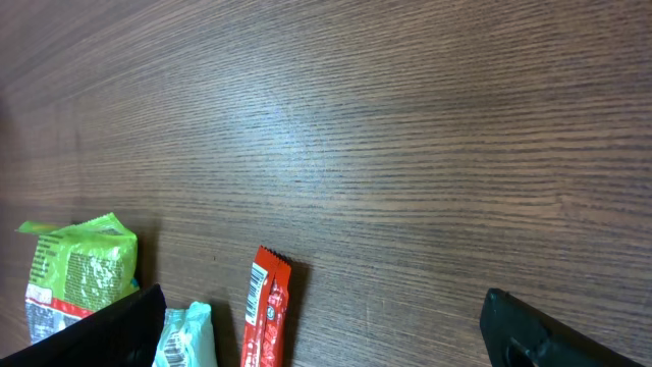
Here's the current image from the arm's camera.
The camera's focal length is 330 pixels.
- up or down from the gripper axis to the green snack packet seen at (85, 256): down
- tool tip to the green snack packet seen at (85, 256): 0.239 m
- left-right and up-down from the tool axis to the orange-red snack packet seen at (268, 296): 0.030 m to the left, 0.060 m down
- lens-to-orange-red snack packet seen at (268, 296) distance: 0.180 m
